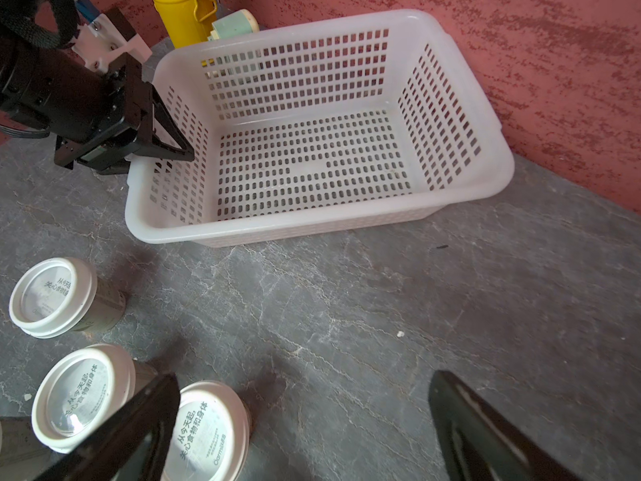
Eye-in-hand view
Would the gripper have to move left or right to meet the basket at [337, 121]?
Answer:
Right
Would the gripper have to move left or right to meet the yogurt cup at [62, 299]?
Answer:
Left
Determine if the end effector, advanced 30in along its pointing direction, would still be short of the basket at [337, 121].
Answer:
No
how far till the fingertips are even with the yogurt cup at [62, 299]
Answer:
14.1cm
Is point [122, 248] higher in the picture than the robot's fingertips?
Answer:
Yes
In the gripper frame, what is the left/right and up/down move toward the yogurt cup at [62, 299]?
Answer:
Left 22.9cm, down 7.8cm
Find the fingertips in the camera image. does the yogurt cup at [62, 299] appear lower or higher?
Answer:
Higher
